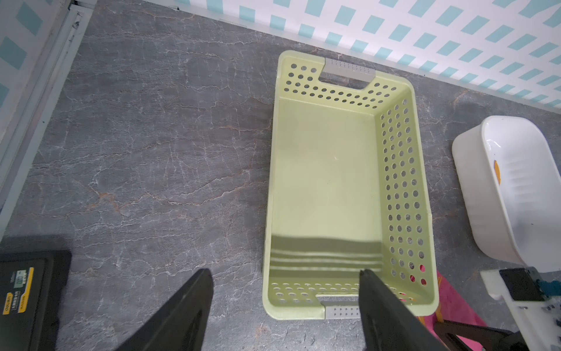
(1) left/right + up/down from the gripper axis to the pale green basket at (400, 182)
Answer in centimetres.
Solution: 18.0 cm to the right, 6.2 cm down
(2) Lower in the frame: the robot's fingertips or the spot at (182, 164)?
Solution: the robot's fingertips
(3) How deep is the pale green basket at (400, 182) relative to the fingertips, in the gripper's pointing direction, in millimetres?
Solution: 195 mm
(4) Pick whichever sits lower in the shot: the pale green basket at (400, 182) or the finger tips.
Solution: the finger tips
